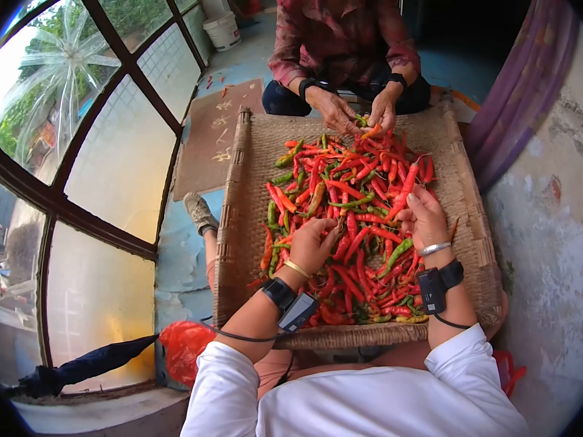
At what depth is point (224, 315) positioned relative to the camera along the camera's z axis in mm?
377

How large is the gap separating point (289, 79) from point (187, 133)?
0.97 meters

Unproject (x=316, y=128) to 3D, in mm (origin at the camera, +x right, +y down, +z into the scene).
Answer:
(71, -257, 605)

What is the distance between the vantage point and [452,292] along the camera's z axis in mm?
261

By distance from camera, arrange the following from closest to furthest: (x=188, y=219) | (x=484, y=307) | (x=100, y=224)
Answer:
(x=484, y=307), (x=100, y=224), (x=188, y=219)

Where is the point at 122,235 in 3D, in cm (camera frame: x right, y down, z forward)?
(-69.9, 7.4, 73.0)

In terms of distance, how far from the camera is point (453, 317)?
24.8 centimetres

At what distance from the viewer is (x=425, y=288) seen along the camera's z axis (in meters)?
0.26

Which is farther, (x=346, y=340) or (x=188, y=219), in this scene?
(x=188, y=219)

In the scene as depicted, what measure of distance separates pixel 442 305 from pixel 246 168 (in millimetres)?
517

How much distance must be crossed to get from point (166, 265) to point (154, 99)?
91.3 cm

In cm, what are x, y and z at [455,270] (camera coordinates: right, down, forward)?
(24.8, 8.2, 26.8)

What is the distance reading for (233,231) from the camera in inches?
18.31

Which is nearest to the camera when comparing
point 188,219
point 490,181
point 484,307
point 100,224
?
point 484,307

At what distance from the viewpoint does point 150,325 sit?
0.77 meters

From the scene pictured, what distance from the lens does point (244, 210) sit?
51.0 cm

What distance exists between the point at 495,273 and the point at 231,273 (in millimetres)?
539

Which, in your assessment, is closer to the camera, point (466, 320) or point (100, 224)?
point (466, 320)

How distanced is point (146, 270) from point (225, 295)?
0.71 m

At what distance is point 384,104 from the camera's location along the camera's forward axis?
16.26 inches

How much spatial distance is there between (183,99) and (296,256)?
153.8cm

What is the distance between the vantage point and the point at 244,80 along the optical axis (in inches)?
53.71
